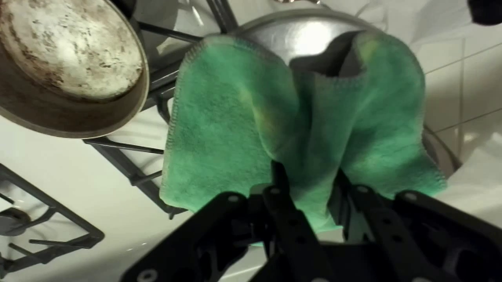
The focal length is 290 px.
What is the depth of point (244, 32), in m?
0.140
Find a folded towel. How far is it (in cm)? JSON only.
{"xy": [219, 129], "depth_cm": 15.2}
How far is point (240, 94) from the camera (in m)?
0.141
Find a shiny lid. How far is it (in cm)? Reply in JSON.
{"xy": [274, 37], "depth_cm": 14.0}
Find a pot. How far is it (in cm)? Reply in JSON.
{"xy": [74, 117], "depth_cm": 32.4}
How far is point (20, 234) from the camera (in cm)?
56.1
